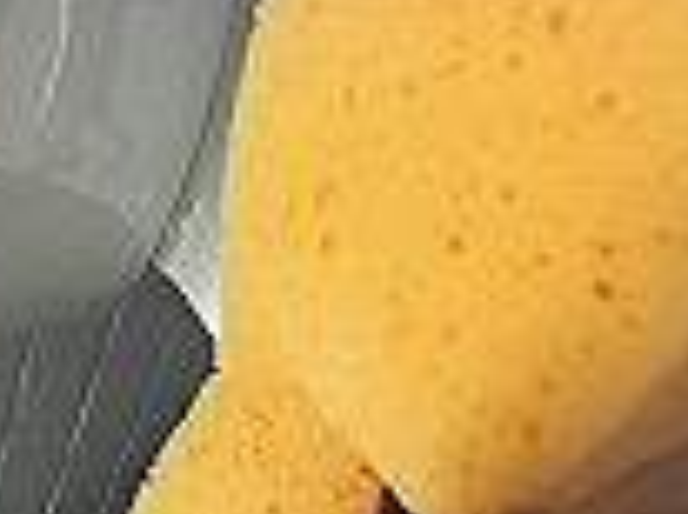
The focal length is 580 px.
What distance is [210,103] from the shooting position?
322 millimetres

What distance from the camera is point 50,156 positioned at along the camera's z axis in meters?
0.292

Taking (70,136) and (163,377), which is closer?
(70,136)

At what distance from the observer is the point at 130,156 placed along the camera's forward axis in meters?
0.315

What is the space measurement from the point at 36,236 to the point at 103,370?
1.293ft

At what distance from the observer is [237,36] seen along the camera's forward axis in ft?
1.009

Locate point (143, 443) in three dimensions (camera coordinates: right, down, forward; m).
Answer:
(-0.273, 0.255, 0.796)

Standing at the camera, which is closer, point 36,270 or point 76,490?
point 36,270

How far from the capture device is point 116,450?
76.6cm

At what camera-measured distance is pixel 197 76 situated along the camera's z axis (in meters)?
0.309

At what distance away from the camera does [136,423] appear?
76.1 centimetres

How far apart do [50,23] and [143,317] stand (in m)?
0.444

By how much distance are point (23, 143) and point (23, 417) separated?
45.7 cm

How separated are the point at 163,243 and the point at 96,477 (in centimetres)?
54.8

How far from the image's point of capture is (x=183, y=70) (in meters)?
0.303

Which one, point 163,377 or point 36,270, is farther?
point 163,377

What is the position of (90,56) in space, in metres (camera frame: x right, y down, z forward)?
(-0.122, -0.097, 0.277)

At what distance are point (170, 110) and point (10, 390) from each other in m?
0.435

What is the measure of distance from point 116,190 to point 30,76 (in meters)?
0.074

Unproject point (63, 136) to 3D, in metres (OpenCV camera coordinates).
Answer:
(-0.141, -0.061, 0.290)

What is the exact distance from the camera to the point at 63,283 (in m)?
0.345
